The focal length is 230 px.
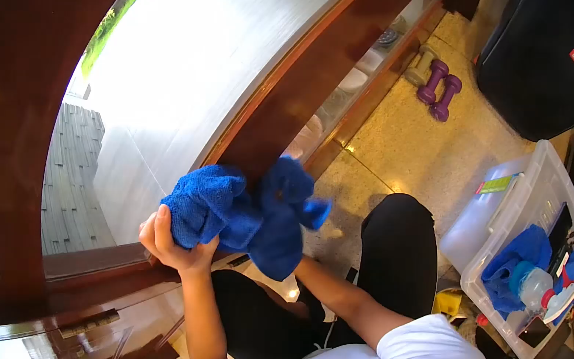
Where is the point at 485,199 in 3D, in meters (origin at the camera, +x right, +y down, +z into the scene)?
(0.548, 0.052, 0.438)

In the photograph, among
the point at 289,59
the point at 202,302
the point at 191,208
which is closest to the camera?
the point at 191,208

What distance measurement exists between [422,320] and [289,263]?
27.1cm

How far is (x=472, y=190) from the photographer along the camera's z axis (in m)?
0.54

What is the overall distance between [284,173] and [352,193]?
37.2cm

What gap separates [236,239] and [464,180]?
0.69 metres

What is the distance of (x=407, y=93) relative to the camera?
624 mm

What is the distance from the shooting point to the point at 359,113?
0.68 meters

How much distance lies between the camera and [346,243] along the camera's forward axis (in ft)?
2.23

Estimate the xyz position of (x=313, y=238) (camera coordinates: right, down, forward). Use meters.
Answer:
(0.086, 0.192, 0.719)

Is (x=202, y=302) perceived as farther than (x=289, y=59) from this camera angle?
Yes

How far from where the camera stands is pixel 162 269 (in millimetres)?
289

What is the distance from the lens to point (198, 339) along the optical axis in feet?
0.87

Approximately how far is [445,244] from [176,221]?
0.69 m

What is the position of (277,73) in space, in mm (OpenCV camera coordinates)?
(-10, -115, 226)

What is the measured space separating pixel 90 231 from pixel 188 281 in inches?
62.13

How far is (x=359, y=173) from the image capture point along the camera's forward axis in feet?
2.22

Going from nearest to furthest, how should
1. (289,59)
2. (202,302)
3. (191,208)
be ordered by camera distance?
(191,208)
(289,59)
(202,302)

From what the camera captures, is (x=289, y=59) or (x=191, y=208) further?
(x=289, y=59)

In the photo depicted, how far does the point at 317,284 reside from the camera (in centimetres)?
37.0

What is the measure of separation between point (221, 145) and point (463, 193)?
0.71 m

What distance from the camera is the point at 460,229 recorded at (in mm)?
479
